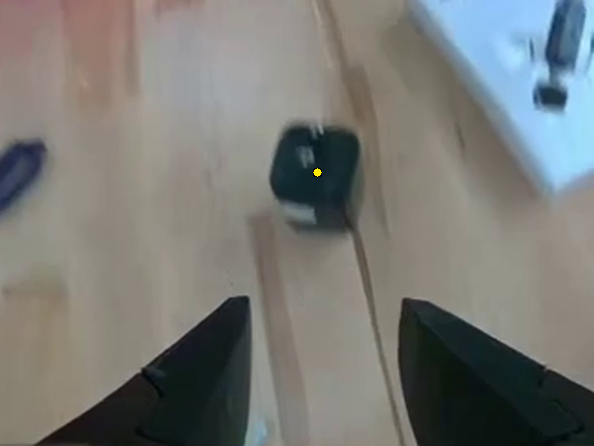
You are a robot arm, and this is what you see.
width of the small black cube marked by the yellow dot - 33mm
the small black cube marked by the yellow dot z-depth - 220mm
